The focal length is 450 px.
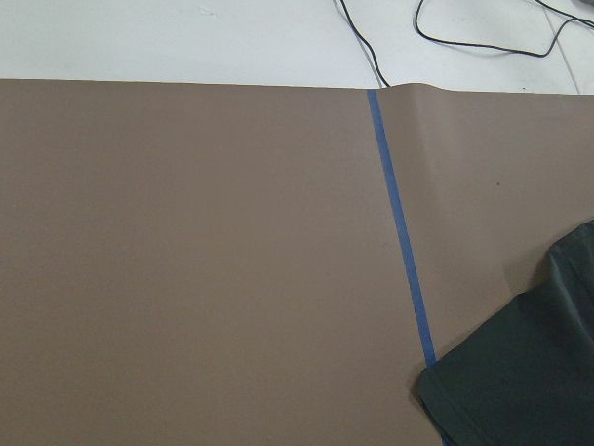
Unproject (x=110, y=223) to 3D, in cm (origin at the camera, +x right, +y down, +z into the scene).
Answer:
(-15.2, 0.0, 37.2)

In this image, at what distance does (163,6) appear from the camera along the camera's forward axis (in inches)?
23.46

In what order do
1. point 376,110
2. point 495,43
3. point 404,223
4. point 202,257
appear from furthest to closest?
point 495,43, point 376,110, point 404,223, point 202,257

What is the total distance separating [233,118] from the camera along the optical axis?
43.3 centimetres

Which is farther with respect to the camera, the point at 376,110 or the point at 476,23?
the point at 476,23

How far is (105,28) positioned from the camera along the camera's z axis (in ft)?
1.847

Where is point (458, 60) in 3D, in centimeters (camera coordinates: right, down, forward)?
(24.1, -24.3, 67.7)

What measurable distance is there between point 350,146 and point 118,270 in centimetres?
24.1

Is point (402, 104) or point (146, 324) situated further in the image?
point (402, 104)

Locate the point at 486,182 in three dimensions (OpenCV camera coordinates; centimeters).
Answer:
(19.5, -4.2, 46.7)

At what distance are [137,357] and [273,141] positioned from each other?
22.4 cm

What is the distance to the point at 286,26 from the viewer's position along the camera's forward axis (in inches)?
24.74

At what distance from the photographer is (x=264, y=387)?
0.348 meters

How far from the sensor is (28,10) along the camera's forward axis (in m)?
0.550

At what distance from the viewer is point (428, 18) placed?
2.286ft

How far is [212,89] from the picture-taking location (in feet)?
1.445

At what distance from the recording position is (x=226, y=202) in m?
0.400

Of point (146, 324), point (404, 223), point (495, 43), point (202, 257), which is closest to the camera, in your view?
point (146, 324)

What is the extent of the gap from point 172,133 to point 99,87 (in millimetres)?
80

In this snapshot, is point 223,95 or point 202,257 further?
point 223,95

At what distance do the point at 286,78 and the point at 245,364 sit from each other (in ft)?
1.262

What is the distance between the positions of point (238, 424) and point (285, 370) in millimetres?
52

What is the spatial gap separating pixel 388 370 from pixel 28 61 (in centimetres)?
51.3
